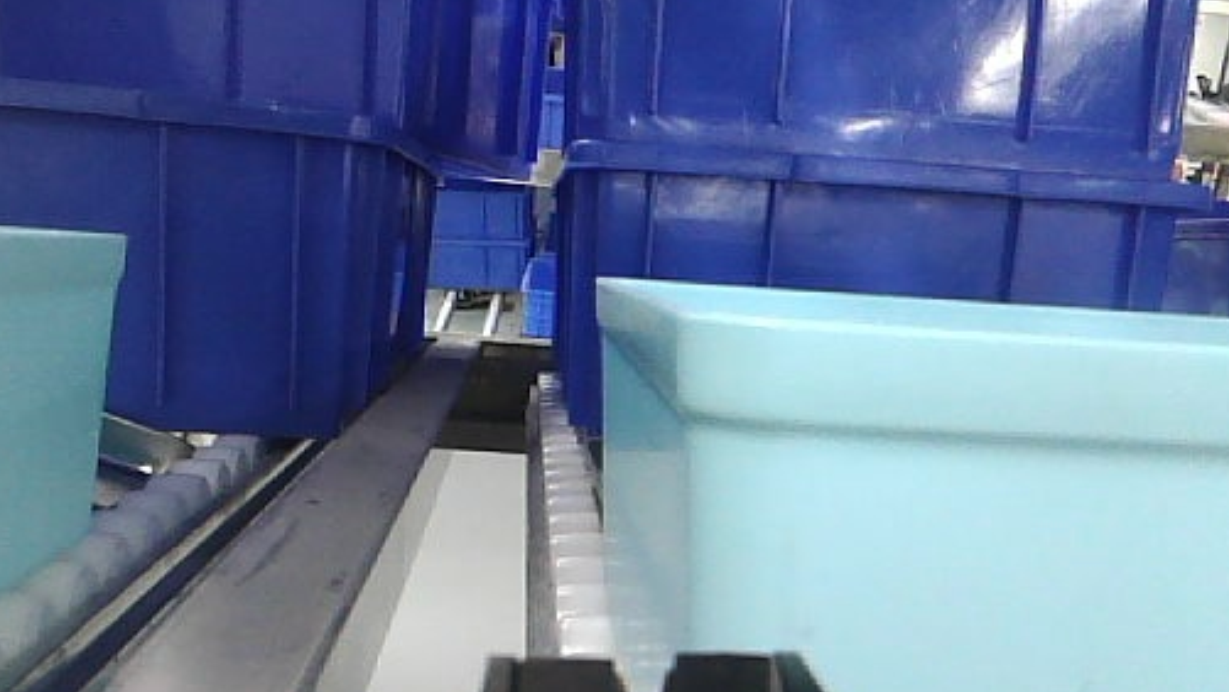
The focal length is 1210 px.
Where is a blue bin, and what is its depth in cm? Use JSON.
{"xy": [271, 307], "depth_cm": 63.4}
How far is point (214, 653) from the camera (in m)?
0.344
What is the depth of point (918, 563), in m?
0.242
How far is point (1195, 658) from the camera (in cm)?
25.8
